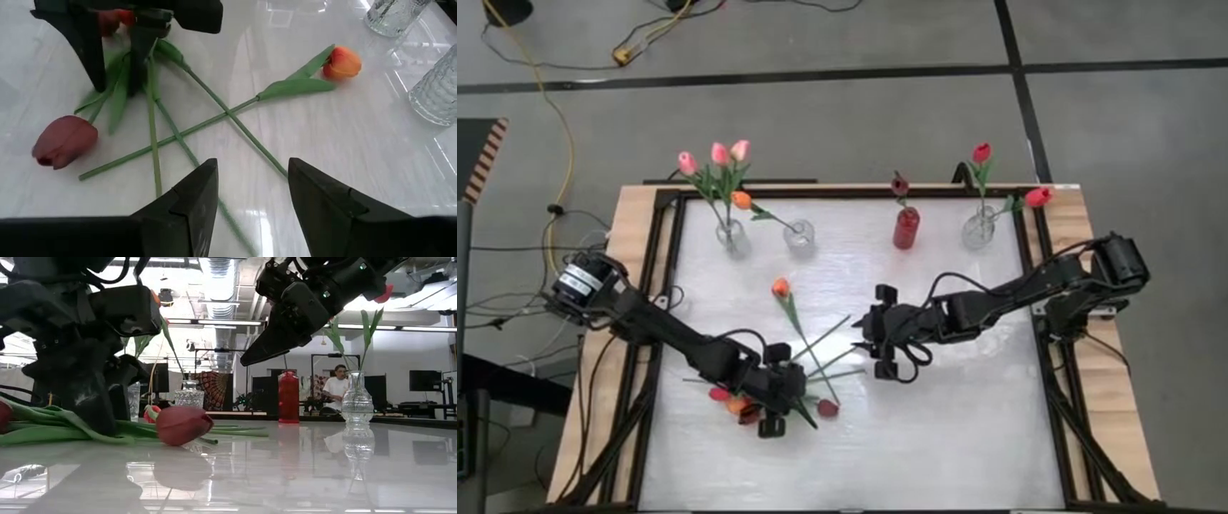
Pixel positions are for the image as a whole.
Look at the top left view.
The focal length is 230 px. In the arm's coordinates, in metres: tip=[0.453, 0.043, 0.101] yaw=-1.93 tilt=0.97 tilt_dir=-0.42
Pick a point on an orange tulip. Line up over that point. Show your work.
Orange tulip: pixel (341, 64)
Where the gripper would land: (233, 221)
Gap right in the image ≈ 0.123 m
Gap up in the image ≈ 0.171 m
Image right, in the arm's axes = (cos(yaw), sin(yaw)) = (cos(-1.93), sin(-1.93)) = (-0.352, -0.936)
Image up, in the arm's axes = (-sin(yaw), cos(yaw)) = (0.936, -0.352)
Move = gap right · image right + gap up · image up = 0.123 · (-0.352, -0.936) + 0.171 · (0.936, -0.352) = (0.117, -0.175) m
Target = tip + move = (0.453, 0.043) + (0.117, -0.175) = (0.570, -0.132) m
Distance to move = √(0.117² + (-0.175)²) = 0.211 m
Lined up before moving (within 0.02 m)? 0.211 ≥ 0.02, so no
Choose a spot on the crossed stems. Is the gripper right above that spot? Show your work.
Crossed stems: pixel (207, 122)
Where the gripper would land: (233, 221)
Gap right in the image ≈ -0.029 m
Gap up in the image ≈ 0.096 m
Image right, in the arm's axes = (cos(yaw), sin(yaw)) = (cos(-1.93), sin(-1.93)) = (-0.352, -0.936)
Image up, in the arm's axes = (-sin(yaw), cos(yaw)) = (0.936, -0.352)
Move = gap right · image right + gap up · image up = -0.029 · (-0.352, -0.936) + 0.096 · (0.936, -0.352) = (0.100, -0.007) m
Target = tip + move = (0.453, 0.043) + (0.100, -0.007) = (0.553, 0.036) m
Distance to move = √(0.100² + (-0.007)²) = 0.100 m
Lined up (within 0.02 m)? 0.100 ≥ 0.02, so no
